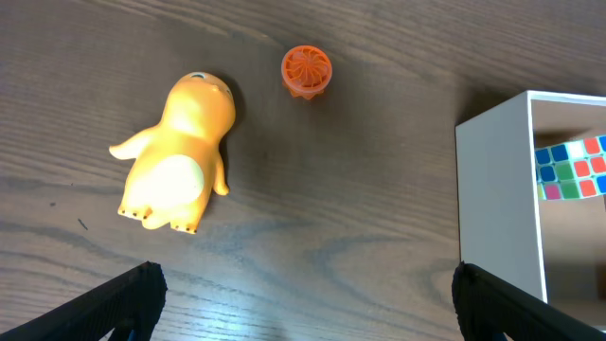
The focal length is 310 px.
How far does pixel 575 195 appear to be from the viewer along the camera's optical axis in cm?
29.7

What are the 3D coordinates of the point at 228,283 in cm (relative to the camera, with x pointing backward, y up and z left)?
(-29.1, -10.6, 7.3)

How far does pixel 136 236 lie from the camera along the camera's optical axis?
0.288 meters

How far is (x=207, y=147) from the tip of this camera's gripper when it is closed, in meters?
0.196

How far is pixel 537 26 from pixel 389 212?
312 mm

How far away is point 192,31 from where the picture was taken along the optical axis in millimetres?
328

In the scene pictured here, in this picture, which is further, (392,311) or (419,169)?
(419,169)

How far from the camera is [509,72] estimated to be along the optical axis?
36.8 centimetres

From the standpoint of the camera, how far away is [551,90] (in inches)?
14.64

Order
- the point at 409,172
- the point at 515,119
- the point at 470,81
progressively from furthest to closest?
1. the point at 470,81
2. the point at 409,172
3. the point at 515,119

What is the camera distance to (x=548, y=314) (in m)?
0.060

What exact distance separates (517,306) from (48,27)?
1.411 ft

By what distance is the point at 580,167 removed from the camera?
294 millimetres

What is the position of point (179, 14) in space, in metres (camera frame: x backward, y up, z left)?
(-0.330, 0.170, 0.136)

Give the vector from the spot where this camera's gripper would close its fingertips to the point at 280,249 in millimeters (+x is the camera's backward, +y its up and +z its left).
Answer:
(-207, -43, 24)

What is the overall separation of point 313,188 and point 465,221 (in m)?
0.162

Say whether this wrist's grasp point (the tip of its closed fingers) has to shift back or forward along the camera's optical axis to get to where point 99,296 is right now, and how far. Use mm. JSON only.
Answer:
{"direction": "back", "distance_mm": 24}

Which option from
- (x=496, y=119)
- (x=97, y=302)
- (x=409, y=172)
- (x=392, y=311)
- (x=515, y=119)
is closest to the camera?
(x=97, y=302)

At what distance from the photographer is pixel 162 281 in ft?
0.325

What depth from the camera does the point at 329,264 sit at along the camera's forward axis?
1.003 feet

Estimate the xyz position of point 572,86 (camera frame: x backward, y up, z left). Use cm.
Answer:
(-37.7, 10.5, -33.0)

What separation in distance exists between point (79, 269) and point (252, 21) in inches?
11.86

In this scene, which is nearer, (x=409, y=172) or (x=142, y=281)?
(x=142, y=281)

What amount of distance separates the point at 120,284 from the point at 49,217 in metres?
0.278

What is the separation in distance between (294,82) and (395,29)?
149mm

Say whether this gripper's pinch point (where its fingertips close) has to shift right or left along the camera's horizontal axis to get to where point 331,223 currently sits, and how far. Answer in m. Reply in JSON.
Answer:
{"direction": "right", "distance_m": 0.027}

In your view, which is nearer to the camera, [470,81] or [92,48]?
[92,48]
